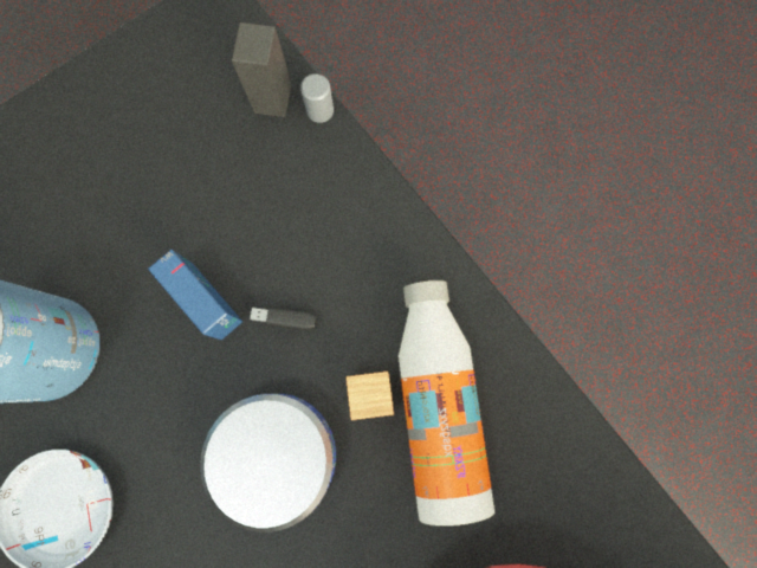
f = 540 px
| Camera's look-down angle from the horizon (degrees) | 79 degrees |
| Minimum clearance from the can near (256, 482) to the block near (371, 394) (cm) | 1.7 centimeters |
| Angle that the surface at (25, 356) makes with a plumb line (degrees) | 0 degrees |
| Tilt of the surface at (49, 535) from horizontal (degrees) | 0 degrees |
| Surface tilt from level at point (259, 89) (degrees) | 90 degrees |
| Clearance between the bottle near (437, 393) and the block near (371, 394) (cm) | 0.8 centimeters |
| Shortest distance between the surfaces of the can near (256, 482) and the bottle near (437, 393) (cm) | 5.0 centimeters |
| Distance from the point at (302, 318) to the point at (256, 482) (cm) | 11.1 centimeters |
